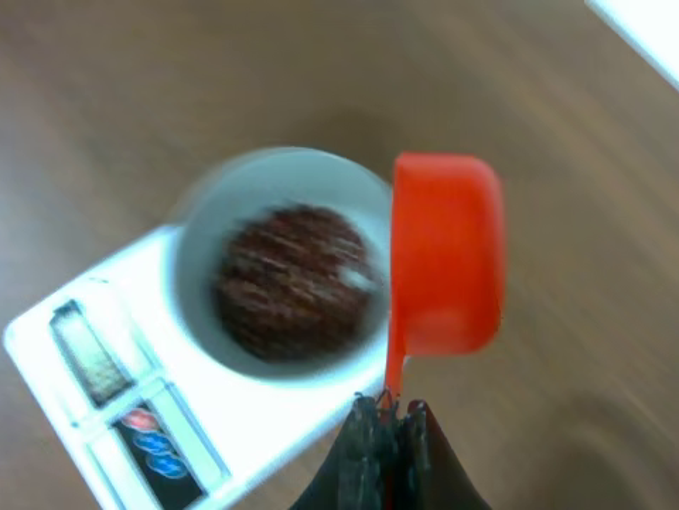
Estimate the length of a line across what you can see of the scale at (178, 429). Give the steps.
True size ≈ 15.7 cm
Opposite edges: (128, 247), (272, 471)
Size in the image = √((272 - 128)² + (471 - 247)²) = 266 px
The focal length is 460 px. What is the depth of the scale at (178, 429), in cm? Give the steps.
Depth = focal length × true size / size in the image = 460 × 15.7 / 266 = 27.2 cm
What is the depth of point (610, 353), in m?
0.323
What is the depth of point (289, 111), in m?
0.346
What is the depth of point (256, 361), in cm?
23.3
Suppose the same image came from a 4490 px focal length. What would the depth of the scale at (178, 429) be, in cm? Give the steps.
Depth = focal length × true size / size in the image = 4490 × 15.7 / 266 = 265.0 cm
